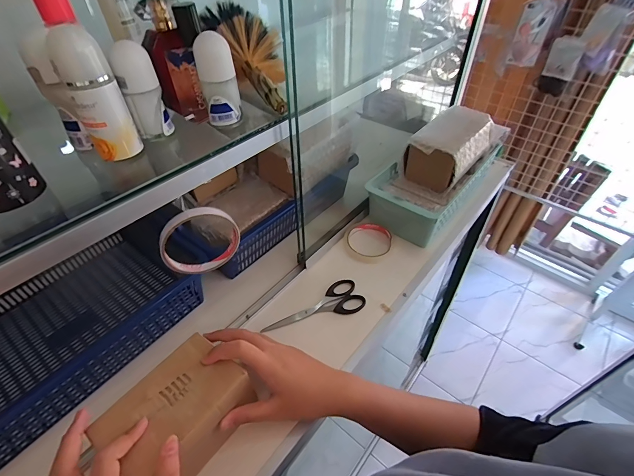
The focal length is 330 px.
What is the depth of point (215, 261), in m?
0.350
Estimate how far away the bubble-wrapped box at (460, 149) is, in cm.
61.1
